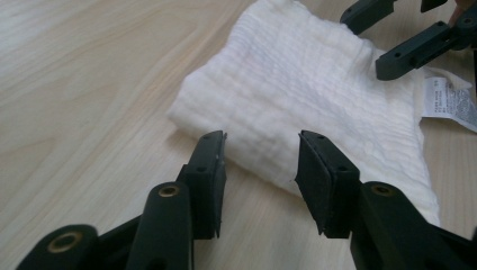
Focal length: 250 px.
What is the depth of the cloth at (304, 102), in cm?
14.5
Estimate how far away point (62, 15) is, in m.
0.15
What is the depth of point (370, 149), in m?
0.13
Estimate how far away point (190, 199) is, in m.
0.07
